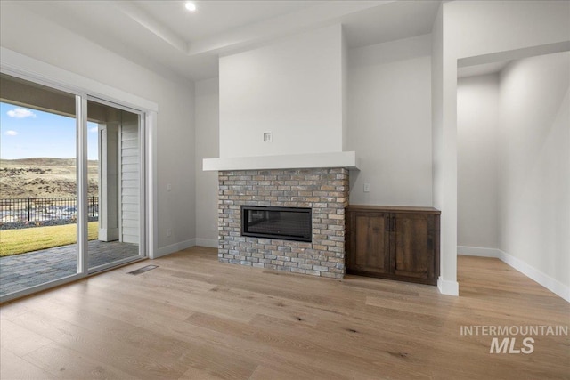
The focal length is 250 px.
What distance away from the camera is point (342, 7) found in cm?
299

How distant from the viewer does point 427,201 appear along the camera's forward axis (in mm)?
3439

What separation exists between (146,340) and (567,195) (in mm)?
4084

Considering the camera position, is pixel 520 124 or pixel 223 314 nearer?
pixel 223 314

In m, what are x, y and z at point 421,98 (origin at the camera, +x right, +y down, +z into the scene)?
(1.87, -1.25, 3.45)

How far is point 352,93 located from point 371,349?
328 centimetres

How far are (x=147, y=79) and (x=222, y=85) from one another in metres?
1.24

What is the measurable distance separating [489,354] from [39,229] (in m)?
4.45

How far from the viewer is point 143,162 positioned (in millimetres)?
4109

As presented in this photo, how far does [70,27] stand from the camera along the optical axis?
3006 mm

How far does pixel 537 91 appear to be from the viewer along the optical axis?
9.89 feet

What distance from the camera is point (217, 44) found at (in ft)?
12.1

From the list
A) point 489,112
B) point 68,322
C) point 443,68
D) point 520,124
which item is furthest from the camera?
point 489,112

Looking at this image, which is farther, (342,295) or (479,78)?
(479,78)

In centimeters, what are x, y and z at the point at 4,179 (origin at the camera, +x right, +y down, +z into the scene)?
(-287, -11, 259)

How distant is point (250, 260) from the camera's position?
3.70m

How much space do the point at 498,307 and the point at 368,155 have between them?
224 centimetres

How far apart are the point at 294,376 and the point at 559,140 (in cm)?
346

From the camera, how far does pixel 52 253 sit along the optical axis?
3127 mm

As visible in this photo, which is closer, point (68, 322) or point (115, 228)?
point (68, 322)

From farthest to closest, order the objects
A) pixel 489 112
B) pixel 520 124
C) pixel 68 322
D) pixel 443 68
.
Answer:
pixel 489 112, pixel 520 124, pixel 443 68, pixel 68 322

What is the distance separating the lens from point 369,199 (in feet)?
12.2

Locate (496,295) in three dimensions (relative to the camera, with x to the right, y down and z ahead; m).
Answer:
(2.23, 1.11, 2.66)
